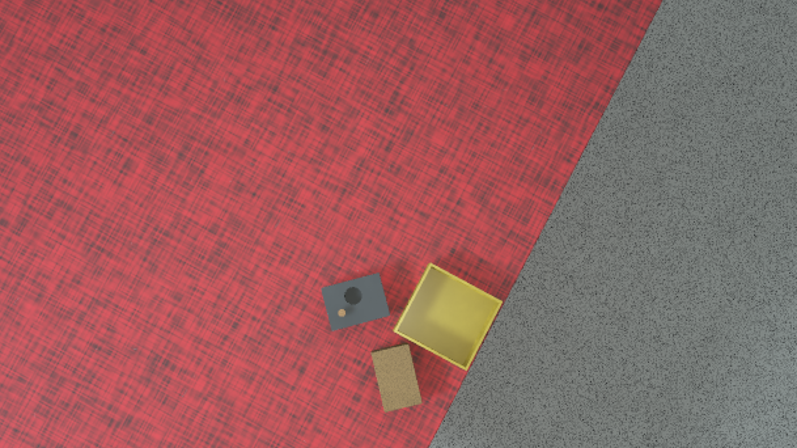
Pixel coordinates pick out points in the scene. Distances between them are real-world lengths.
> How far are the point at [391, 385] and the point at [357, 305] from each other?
5.5 in
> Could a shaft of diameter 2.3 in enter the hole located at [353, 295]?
no
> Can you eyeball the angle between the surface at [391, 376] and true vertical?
90 deg
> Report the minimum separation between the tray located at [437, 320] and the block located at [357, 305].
0.7 in
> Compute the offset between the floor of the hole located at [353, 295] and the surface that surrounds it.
0.6 in
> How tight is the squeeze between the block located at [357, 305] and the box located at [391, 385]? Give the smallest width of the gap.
1.9 in
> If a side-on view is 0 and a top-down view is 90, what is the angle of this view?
84 deg
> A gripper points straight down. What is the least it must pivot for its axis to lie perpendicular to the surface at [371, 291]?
0 deg
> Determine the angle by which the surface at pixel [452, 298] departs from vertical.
90 deg
